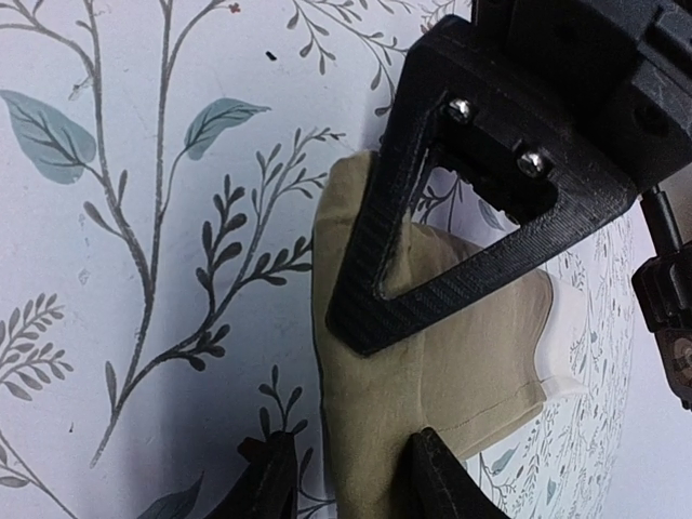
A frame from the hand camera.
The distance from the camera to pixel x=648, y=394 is 0.41 metres.
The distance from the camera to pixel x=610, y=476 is 0.41 metres.
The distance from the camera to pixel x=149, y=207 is 0.08 metres.
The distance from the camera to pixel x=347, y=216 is 0.10 metres.
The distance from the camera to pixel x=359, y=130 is 0.12 metres.
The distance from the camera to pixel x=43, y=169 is 0.06 metres.
